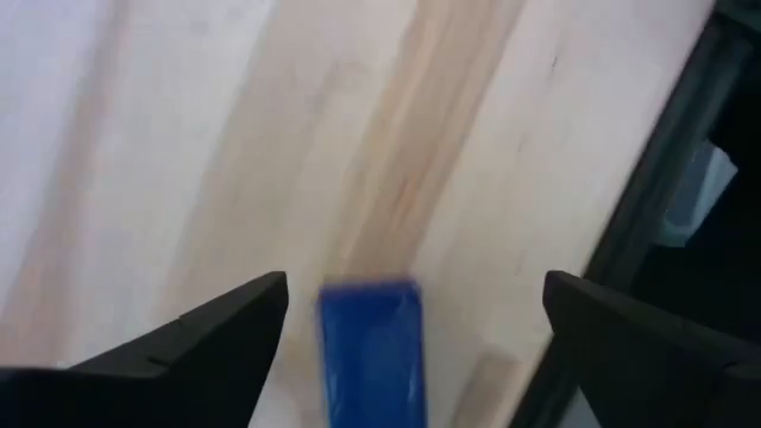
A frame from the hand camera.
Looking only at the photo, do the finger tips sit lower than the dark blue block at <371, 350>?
No.
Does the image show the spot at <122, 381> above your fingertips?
No.
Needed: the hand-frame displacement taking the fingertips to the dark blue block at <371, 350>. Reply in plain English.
In the end effector's own frame, reaching the dark blue block at <371, 350> takes a move of 1.4 centimetres to the left, 3.0 centimetres down and 0.9 centimetres forward.
